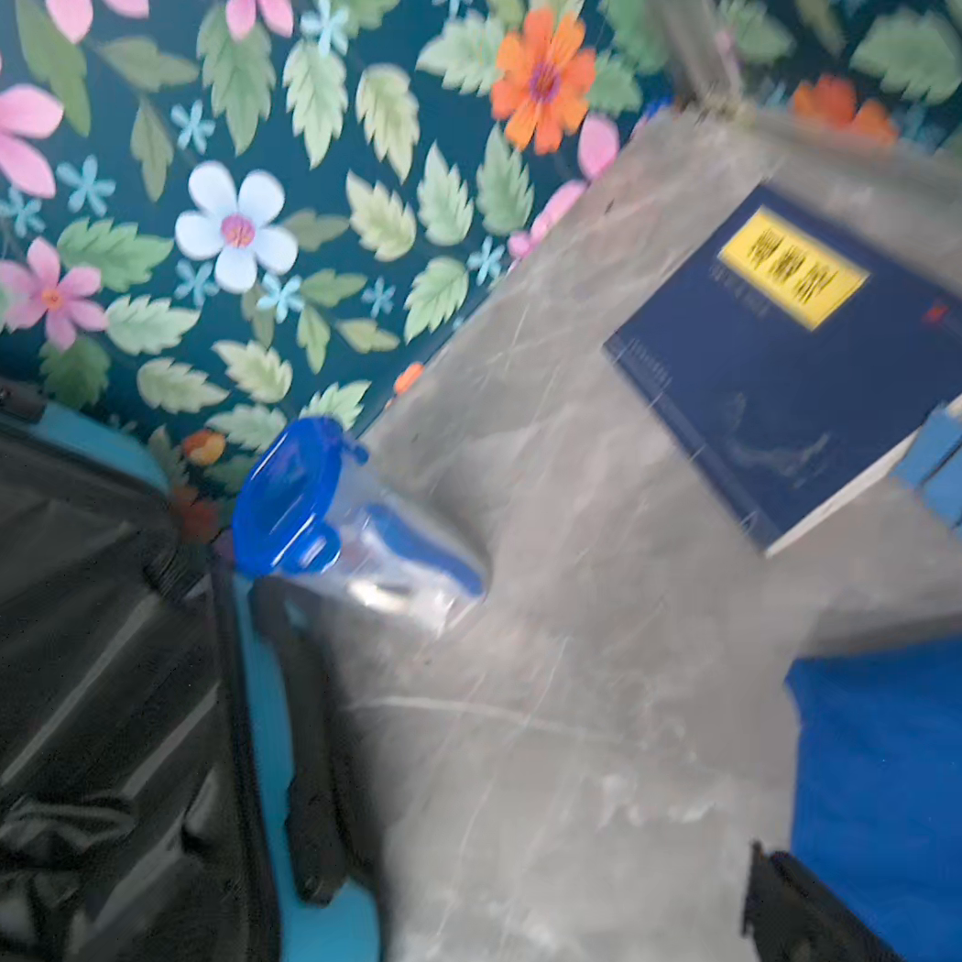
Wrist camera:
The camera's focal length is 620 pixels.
(1) A gripper heading camera-right to come level with the dark-blue book located at <795, 353> halts here. Which error is this, overshot or stopped short?
Solution: Stopped short.
(2) Which direction in the picture, right or left, would the dark-blue book located at <795, 353> travel if it were pushed directly away from the gripper?
Solution: Right.
